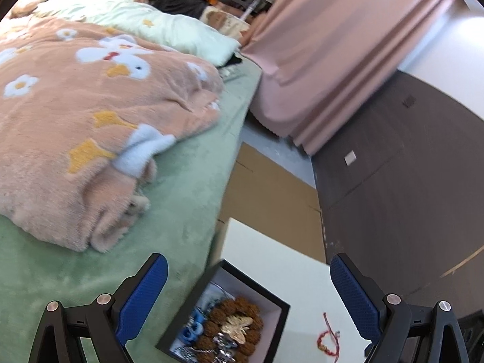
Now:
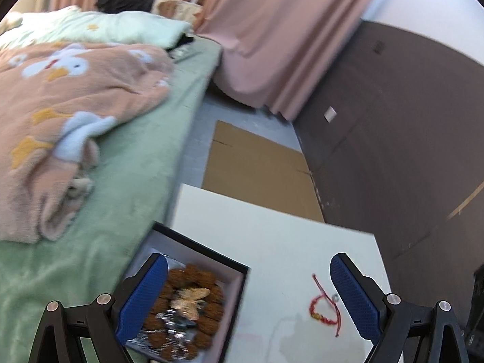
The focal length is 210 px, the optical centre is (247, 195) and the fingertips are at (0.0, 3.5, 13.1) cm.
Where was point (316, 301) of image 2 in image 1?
[323, 335]
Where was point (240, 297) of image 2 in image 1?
[279, 328]
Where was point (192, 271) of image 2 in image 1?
[243, 303]
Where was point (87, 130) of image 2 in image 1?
[152, 148]
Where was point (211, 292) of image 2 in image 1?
[254, 321]
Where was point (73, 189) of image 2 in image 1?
[133, 206]
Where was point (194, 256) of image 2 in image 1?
[246, 290]
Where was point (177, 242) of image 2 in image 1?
[233, 276]
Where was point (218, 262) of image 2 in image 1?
[264, 297]
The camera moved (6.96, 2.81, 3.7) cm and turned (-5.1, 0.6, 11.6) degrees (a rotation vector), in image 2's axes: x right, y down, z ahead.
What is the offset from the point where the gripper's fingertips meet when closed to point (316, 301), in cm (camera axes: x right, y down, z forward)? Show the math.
Same point in image 1: (323, 335)
Lens distortion: too large to triangulate
Estimated depth ≈ 26.7 cm
Right of the camera ≈ 10.1 cm
Down from the camera ≈ 15.6 cm
Offset = (right, down, depth) − fingertips = (10.1, 15.6, 26.7) − (0.0, 3.5, 13.1) = (10.1, 12.1, 13.6) cm
Between the fingers? no
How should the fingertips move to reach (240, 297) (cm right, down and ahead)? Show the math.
Same point in image 1: (279, 328)
Lens distortion: too large to triangulate
Estimated depth ≈ 17.6 cm
Right of the camera ≈ -0.7 cm
Down from the camera ≈ 9.3 cm
Offset = (right, down, depth) − fingertips = (-0.7, 9.3, 17.6) − (0.0, 3.5, 13.1) = (-0.7, 5.8, 4.5) cm
Between the fingers? no
